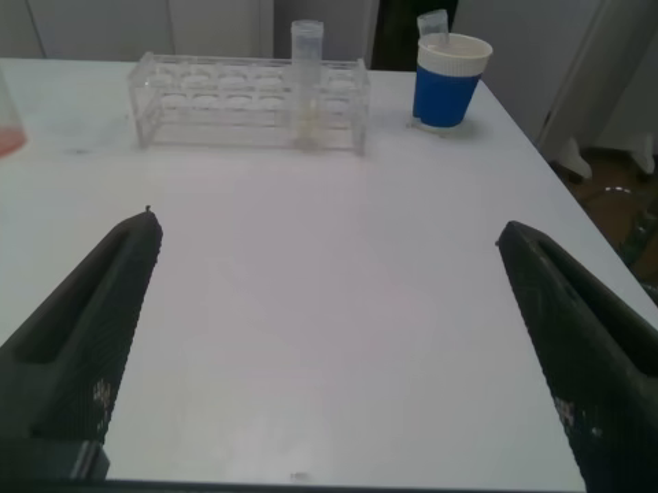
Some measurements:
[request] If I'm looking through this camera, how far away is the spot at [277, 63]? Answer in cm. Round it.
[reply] 49 cm, roughly.
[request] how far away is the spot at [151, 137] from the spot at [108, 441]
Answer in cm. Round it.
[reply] Straight line: 33 cm.
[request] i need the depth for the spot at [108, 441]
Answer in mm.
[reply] Roughly 234 mm.
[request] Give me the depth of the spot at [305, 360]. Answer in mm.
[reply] I'd estimate 285 mm.
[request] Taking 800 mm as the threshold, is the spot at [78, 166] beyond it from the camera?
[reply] No.
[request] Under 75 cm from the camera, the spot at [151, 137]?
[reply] Yes.
